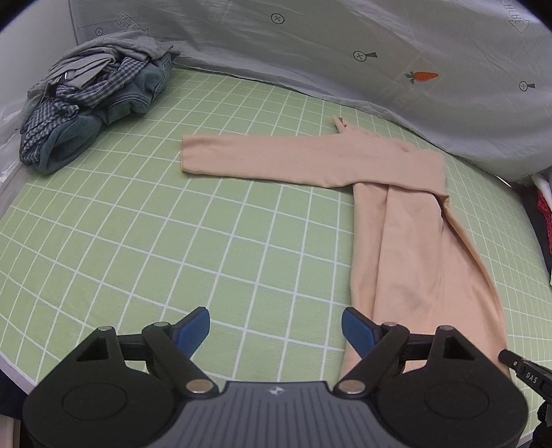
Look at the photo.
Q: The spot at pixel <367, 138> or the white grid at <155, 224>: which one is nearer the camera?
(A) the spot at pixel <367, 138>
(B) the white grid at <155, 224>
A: (B)
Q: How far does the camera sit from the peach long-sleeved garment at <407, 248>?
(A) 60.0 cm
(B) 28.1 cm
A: (B)
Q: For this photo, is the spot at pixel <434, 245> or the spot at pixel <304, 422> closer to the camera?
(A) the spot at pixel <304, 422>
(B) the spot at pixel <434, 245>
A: (A)
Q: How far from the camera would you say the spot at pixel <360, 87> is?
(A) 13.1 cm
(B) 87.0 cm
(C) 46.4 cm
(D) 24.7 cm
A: (C)
